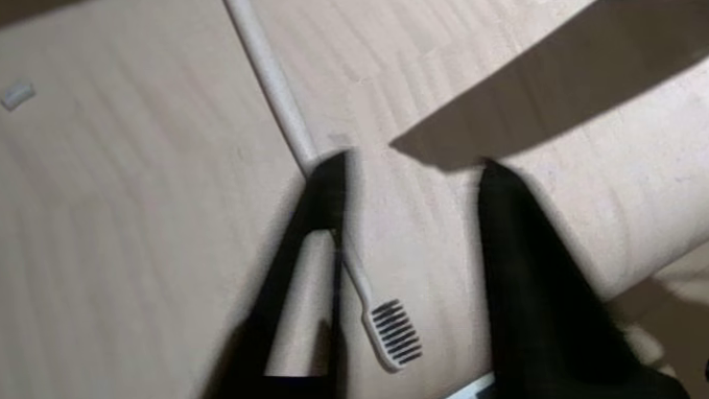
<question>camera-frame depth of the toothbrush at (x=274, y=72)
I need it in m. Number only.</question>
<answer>0.282</answer>
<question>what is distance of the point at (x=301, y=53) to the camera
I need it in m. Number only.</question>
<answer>0.287</answer>
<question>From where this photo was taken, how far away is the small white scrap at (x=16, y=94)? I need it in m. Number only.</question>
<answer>0.261</answer>
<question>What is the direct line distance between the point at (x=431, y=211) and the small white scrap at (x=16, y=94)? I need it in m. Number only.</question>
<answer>0.169</answer>
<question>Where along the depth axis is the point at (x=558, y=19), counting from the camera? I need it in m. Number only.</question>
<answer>0.316</answer>
